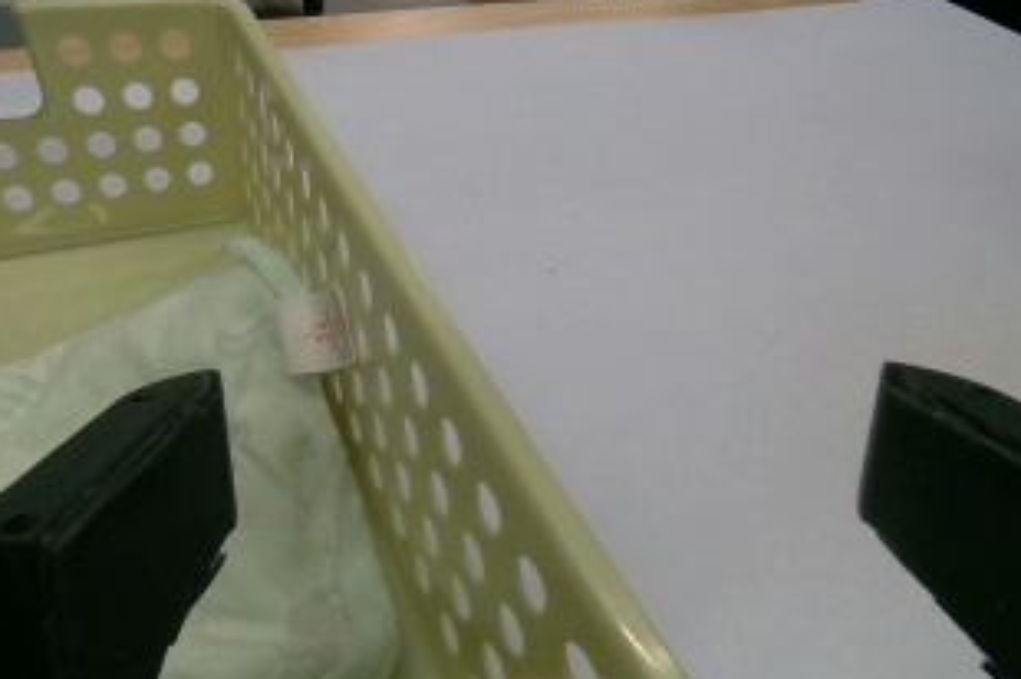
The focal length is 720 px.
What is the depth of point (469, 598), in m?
0.140
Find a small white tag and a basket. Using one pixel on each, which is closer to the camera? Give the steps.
Small white tag: at (317, 347), depth ≈ 18.3 cm
Basket: at (172, 149), depth ≈ 25.3 cm
Compare the depths: 18.3 < 25.3
Closer: small white tag
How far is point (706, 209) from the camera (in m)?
0.322
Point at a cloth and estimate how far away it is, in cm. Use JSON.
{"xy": [278, 660], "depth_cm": 14.3}
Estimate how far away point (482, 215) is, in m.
0.301
